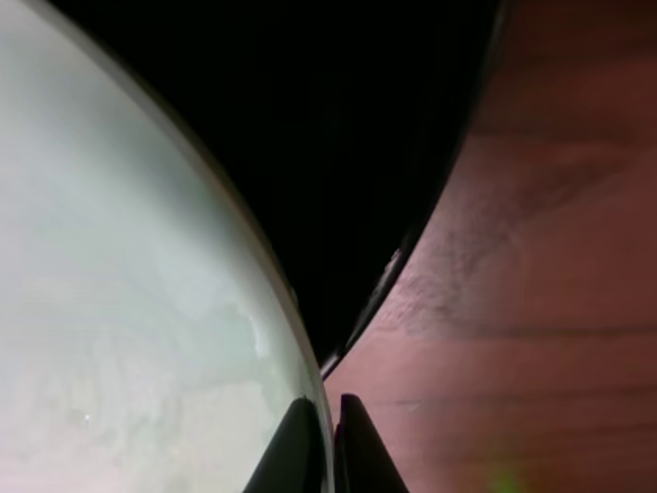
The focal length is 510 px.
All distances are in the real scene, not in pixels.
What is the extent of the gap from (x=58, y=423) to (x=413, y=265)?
92mm

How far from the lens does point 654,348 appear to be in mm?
116

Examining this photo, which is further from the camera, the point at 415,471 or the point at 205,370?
the point at 415,471

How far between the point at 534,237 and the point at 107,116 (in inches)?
3.35

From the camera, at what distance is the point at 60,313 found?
0.352ft

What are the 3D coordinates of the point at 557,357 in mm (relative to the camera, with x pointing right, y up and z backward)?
(54, -26, -119)

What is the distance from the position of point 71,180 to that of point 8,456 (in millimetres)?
79

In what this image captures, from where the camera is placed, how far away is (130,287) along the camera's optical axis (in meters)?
0.104

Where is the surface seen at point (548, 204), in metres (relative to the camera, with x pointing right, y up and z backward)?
(0.042, 0.008, -0.099)

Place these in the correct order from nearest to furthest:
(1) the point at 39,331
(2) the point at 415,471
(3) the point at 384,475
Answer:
(3) the point at 384,475 < (1) the point at 39,331 < (2) the point at 415,471

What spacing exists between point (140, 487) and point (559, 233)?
0.379 ft

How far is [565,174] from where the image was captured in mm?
95

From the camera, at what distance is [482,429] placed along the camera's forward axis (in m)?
0.134

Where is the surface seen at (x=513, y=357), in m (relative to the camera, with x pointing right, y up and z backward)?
(0.044, -0.026, -0.120)

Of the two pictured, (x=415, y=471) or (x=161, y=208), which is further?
(x=415, y=471)

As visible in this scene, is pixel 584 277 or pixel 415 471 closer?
pixel 584 277

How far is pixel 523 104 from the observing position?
0.291 feet

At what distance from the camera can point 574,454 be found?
0.452 ft

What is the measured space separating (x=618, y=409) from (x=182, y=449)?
10.8 centimetres

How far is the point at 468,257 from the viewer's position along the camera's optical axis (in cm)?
10.6

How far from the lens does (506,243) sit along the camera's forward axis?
0.340ft

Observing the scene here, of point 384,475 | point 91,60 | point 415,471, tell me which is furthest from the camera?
point 415,471
